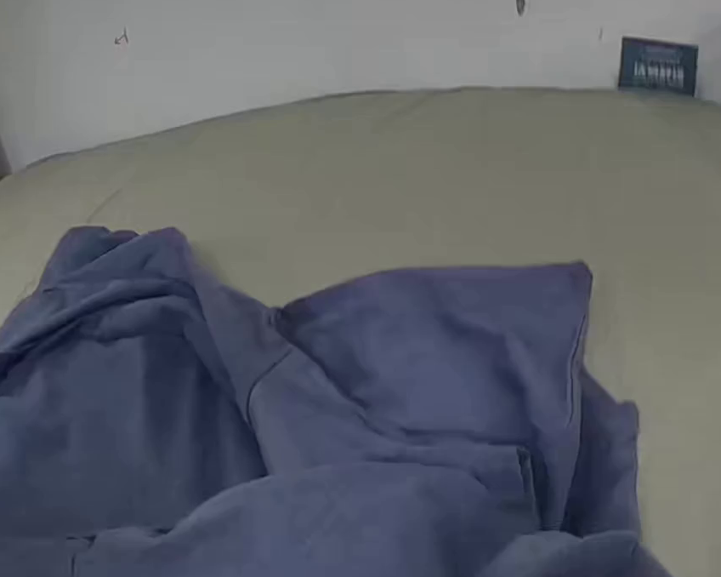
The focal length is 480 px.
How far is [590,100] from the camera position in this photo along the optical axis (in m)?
0.791

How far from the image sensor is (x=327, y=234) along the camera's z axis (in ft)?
1.474

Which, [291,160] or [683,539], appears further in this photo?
[291,160]

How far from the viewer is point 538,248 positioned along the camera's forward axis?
1.213 feet

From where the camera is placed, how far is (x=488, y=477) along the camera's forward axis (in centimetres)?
18.5

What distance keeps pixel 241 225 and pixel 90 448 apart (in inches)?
11.71

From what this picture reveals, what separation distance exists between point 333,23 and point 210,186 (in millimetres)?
593

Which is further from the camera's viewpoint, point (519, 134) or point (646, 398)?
point (519, 134)

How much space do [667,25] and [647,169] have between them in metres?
0.633

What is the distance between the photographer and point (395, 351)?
0.829 ft

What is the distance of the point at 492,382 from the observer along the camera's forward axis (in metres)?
0.223

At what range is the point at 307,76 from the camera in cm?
108.7

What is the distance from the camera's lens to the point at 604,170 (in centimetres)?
48.9

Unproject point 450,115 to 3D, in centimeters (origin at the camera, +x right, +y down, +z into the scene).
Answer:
(13.0, -28.4, 75.9)

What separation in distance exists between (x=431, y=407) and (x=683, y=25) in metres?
1.069

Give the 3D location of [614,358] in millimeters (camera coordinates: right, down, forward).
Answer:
(150, 39, 258)

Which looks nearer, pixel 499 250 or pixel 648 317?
pixel 648 317

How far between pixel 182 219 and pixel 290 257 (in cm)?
21.2

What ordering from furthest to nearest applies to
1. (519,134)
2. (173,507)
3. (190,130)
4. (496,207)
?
(190,130), (519,134), (496,207), (173,507)

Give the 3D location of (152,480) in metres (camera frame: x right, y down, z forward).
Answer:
(-0.115, 0.092, 0.232)

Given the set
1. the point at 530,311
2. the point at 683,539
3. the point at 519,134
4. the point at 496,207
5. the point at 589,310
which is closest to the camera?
the point at 683,539

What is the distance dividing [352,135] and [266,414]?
57.0 cm

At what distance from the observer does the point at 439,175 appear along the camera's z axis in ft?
1.724
